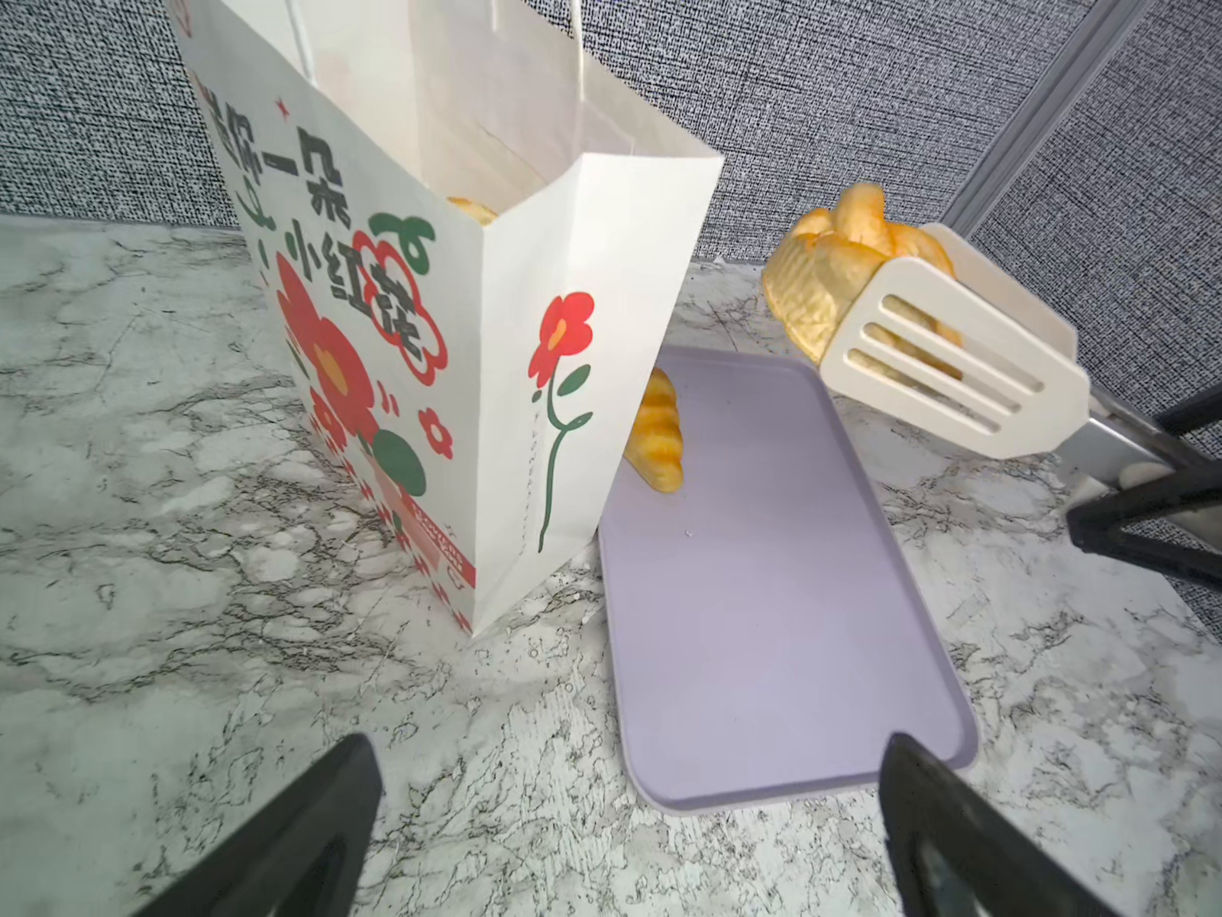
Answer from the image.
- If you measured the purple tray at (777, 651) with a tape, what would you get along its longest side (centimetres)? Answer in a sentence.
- The actual length of the purple tray at (777, 651) is close to 38.1 cm.
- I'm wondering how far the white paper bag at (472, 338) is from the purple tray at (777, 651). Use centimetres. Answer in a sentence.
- The straight-line distance between the purple tray at (777, 651) and the white paper bag at (472, 338) is 31.7 cm.
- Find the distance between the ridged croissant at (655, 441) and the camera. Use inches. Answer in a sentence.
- The z-distance from the camera to the ridged croissant at (655, 441) is 16.5 in.
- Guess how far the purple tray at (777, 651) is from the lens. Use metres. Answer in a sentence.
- The z-distance from the camera to the purple tray at (777, 651) is 0.376 m.
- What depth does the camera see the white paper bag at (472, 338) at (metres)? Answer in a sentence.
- From the viewpoint of this photo, the white paper bag at (472, 338) is 0.154 m away.
